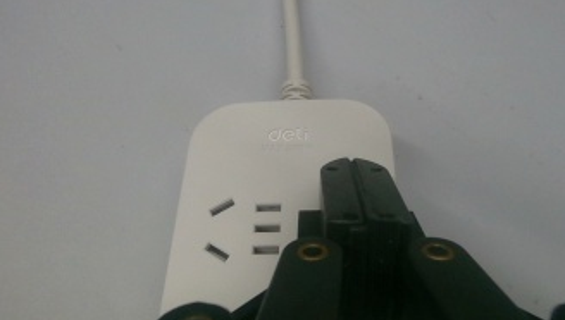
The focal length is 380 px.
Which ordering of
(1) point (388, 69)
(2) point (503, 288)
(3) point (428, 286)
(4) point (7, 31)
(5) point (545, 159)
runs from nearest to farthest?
(3) point (428, 286)
(2) point (503, 288)
(5) point (545, 159)
(1) point (388, 69)
(4) point (7, 31)

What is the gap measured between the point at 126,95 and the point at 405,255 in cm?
16.1

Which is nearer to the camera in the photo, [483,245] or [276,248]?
[276,248]

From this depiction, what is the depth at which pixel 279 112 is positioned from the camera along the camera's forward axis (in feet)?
0.467

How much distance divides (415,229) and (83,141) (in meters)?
0.156

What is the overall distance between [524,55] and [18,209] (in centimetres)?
23.7

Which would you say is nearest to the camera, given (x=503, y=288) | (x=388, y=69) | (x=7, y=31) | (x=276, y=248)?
(x=276, y=248)

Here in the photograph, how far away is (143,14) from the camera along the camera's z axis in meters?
0.214

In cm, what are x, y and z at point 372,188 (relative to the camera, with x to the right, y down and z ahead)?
(2.1, 0.7, 8.7)

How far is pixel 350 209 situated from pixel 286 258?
0.74 inches

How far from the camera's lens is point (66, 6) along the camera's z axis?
22.5cm

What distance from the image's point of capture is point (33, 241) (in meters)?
0.155

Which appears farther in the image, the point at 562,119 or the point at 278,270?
the point at 562,119

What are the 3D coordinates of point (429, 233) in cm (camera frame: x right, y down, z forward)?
(5.6, 2.8, 13.7)

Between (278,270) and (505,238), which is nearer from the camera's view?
(278,270)

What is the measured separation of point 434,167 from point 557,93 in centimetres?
7.0

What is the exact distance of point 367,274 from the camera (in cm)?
7.6

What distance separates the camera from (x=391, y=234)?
0.074 meters

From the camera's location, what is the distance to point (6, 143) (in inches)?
7.13

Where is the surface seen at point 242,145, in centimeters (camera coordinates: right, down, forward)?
(-1.4, -0.5, 13.6)

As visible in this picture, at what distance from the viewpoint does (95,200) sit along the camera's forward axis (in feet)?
0.529

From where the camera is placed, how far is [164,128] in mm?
175

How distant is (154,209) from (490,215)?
133 millimetres
